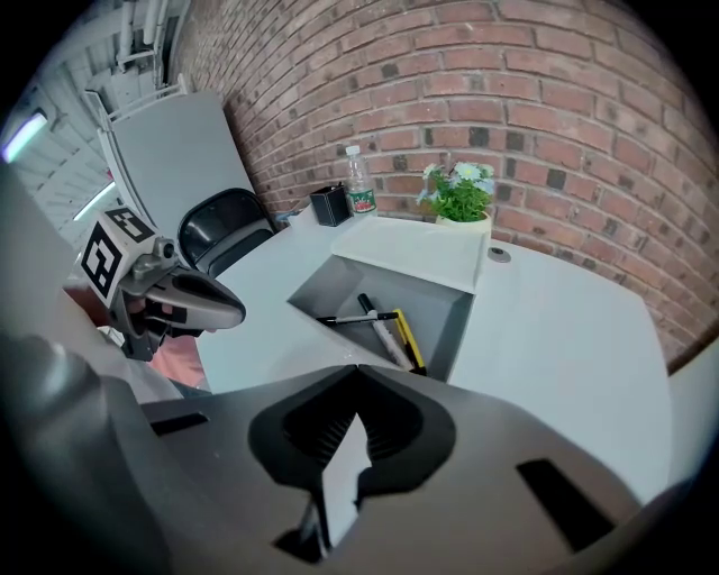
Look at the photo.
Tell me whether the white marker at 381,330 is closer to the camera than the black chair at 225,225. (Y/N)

Y

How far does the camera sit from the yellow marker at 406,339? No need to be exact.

The camera is 22 cm from the yellow marker at 406,339.

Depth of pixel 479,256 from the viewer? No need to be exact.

Roughly 21 cm.

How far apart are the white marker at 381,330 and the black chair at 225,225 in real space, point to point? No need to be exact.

83 cm

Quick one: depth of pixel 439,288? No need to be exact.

Pixel 439,288 sits about 23 cm away.

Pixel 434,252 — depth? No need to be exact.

It's 24 cm away.

